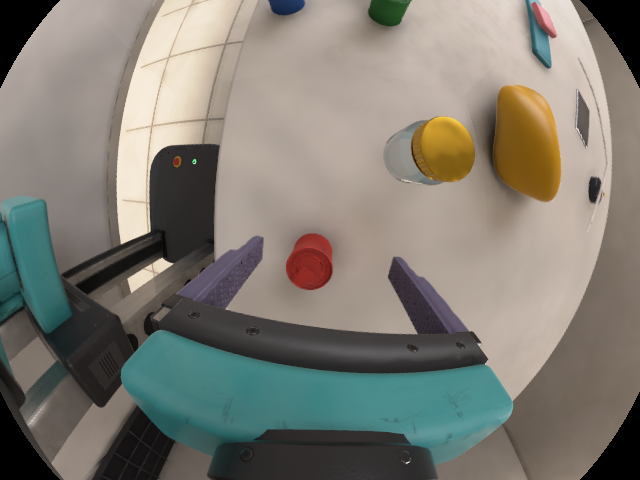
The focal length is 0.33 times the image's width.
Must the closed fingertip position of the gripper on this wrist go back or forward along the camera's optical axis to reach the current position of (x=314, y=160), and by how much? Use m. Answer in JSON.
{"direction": "forward", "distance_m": 0.032}

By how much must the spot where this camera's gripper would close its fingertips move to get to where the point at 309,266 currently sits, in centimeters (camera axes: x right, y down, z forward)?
(-1.8, 1.0, 1.6)

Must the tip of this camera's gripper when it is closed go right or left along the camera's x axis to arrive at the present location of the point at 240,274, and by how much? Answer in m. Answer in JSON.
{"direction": "left", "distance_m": 0.066}

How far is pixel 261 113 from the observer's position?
22.4 centimetres

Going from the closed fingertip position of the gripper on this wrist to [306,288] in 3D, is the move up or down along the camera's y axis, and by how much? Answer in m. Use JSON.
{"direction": "down", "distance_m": 0.035}

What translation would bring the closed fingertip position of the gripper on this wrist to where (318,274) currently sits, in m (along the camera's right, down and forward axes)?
(-0.009, 0.019, 0.018)

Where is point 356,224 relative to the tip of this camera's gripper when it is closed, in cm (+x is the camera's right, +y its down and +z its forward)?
(3.8, -3.7, 5.2)

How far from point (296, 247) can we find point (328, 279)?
4.9cm

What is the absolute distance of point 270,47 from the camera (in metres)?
0.194

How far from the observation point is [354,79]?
0.207 meters

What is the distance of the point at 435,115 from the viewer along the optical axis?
0.213m

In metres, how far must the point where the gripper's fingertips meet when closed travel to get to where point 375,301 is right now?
0.131

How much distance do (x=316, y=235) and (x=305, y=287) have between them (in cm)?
6.6

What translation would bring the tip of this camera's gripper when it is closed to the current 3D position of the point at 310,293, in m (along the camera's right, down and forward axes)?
(-0.021, 0.057, 0.083)

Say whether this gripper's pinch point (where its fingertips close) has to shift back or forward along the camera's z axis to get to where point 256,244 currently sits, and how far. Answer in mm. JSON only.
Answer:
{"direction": "back", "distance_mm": 26}

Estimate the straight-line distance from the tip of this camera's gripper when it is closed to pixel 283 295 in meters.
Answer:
0.121

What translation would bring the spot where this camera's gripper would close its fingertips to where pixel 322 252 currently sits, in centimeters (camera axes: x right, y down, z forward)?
(-0.5, -0.5, 0.6)

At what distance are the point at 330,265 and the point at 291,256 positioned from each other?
0.042 meters

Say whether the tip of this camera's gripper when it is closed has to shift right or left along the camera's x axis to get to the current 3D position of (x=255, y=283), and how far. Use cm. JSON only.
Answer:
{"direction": "left", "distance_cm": 9.9}

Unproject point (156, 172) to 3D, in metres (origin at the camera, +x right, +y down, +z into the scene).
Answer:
(-0.745, -0.308, 0.739)
